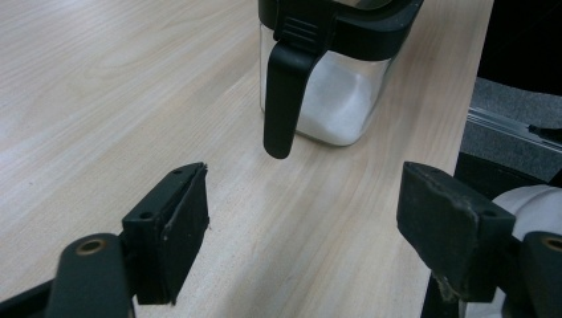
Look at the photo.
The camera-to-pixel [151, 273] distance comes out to 66 millimeters.
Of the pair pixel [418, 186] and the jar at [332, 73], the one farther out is the jar at [332, 73].
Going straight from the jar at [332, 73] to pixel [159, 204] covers 108 millimeters.
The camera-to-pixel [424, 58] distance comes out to 254 millimeters.
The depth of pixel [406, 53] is 257 millimeters.
